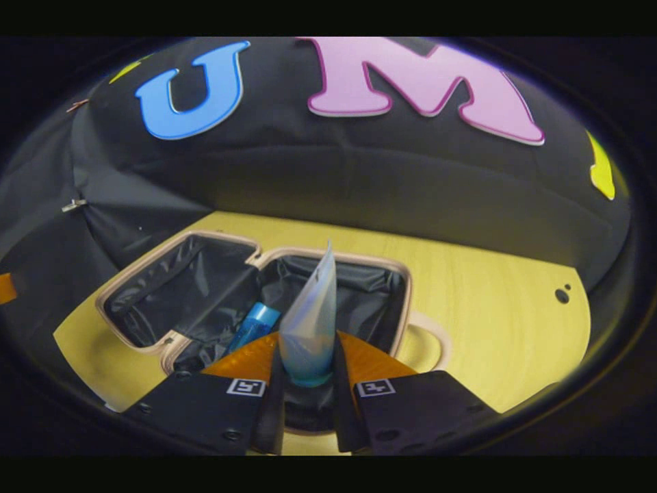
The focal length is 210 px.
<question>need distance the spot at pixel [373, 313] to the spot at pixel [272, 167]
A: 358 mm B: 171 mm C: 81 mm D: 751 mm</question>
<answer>A</answer>
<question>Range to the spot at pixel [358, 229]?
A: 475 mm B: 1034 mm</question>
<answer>A</answer>
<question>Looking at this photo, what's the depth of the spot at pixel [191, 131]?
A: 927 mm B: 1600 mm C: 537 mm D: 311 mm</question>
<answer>D</answer>
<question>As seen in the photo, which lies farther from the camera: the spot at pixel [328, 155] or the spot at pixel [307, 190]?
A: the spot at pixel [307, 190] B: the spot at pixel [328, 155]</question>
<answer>A</answer>
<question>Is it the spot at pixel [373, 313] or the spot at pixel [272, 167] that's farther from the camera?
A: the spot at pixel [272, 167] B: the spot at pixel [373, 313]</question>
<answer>A</answer>
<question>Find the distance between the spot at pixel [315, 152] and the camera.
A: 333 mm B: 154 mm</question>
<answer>A</answer>
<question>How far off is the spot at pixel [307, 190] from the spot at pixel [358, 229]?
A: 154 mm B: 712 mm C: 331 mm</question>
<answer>A</answer>
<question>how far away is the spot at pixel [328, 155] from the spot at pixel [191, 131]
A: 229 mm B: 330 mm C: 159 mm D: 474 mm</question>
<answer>B</answer>
